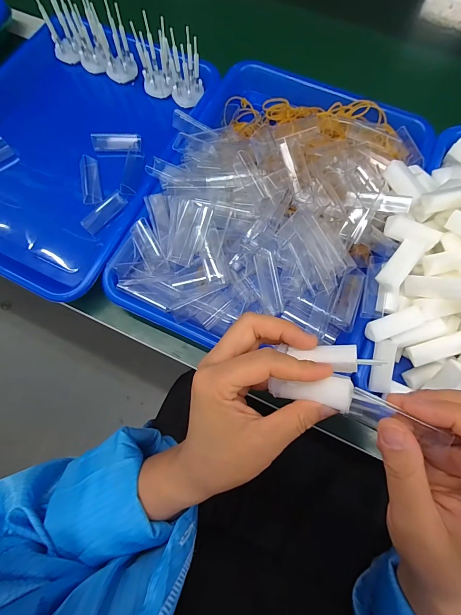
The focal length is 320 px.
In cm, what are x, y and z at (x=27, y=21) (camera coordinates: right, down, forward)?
(-28.7, -40.5, 44.0)

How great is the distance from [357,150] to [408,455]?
29.0cm

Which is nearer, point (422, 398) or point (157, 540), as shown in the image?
point (422, 398)

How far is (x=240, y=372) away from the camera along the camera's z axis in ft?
0.64

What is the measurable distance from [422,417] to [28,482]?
0.986 feet

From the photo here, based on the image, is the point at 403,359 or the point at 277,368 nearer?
the point at 277,368

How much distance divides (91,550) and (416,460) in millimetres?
230

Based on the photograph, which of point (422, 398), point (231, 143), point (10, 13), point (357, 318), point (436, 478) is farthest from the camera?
point (10, 13)

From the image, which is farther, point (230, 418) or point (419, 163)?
point (419, 163)

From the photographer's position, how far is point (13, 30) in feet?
1.41

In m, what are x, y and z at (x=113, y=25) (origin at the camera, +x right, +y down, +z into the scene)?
(-0.131, -0.319, 0.351)

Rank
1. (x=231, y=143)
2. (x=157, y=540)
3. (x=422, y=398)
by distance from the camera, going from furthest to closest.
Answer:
(x=231, y=143), (x=157, y=540), (x=422, y=398)

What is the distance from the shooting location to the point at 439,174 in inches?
12.52

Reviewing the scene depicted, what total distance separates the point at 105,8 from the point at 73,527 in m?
0.50

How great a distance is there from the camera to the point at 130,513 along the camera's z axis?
0.755 feet

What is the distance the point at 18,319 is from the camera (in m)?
1.54

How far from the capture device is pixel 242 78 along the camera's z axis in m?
0.37

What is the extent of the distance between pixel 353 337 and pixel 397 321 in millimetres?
39

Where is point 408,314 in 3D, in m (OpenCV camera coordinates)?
(0.151, 0.005, 0.272)

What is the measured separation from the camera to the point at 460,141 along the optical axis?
31.6 cm

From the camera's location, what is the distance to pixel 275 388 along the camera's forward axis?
0.724 ft

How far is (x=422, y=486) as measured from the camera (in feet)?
0.55
